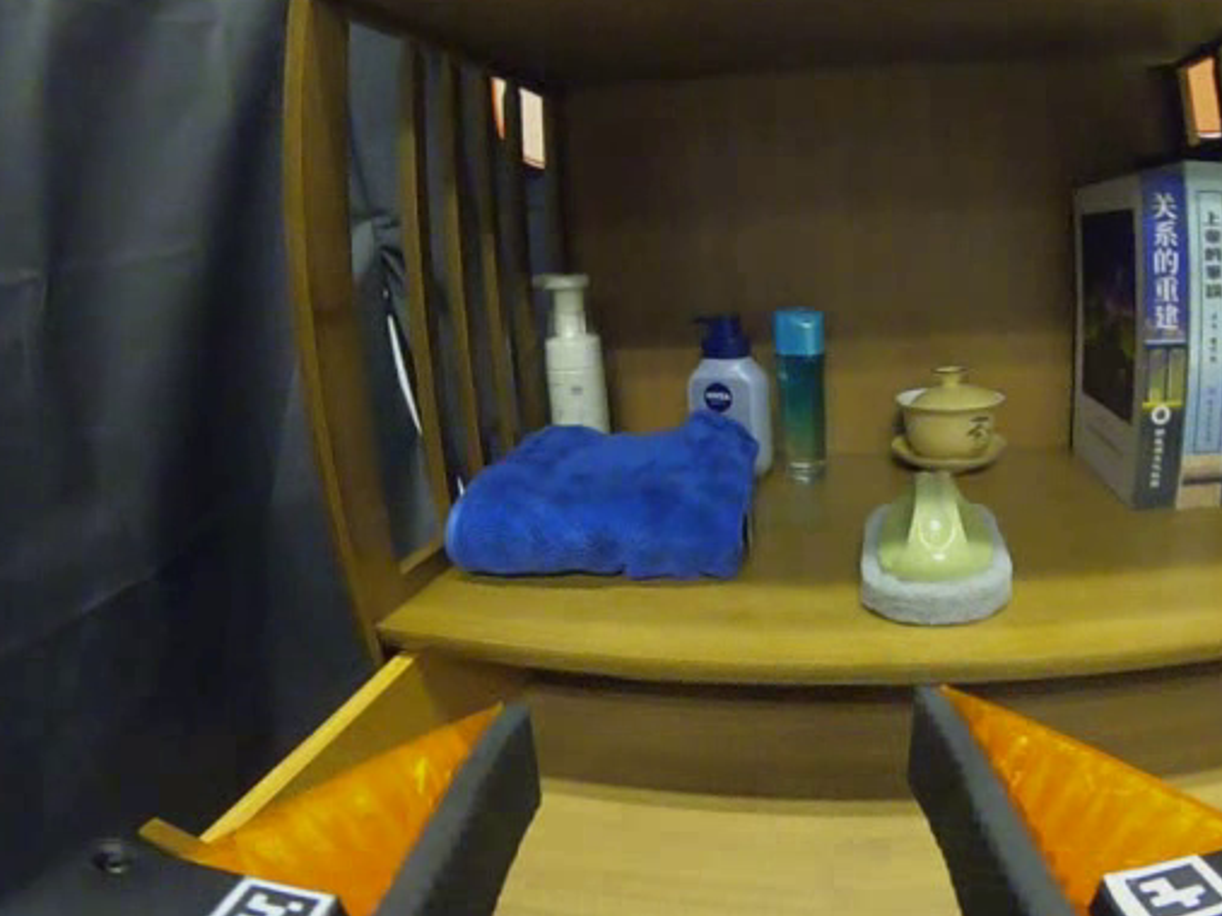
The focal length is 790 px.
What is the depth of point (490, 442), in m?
0.516
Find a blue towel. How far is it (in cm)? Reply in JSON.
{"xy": [596, 505], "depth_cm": 41.0}
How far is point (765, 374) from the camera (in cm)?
60.6
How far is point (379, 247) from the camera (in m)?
1.127
